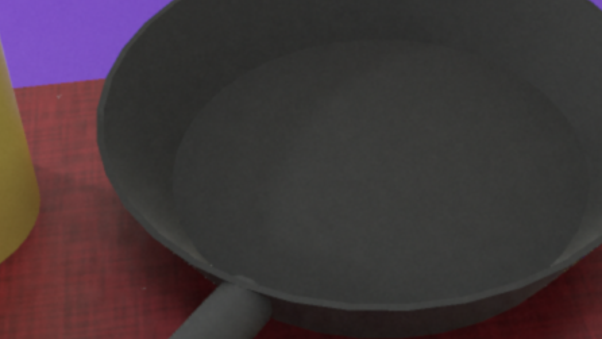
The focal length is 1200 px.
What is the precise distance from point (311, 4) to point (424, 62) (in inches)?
2.52

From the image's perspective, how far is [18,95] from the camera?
1.944 feet

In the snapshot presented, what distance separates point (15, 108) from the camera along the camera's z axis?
50.0 cm

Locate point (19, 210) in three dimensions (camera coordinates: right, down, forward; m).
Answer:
(-0.117, 0.017, 0.511)

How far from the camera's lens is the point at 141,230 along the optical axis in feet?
1.712

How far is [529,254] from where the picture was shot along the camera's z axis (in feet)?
1.626

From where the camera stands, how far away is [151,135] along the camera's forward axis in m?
0.538

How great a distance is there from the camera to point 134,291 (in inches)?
19.55

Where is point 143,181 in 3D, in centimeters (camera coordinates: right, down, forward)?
(-6.6, 0.5, 50.9)

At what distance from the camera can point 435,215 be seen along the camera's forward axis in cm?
51.5

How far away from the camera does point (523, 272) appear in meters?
0.489
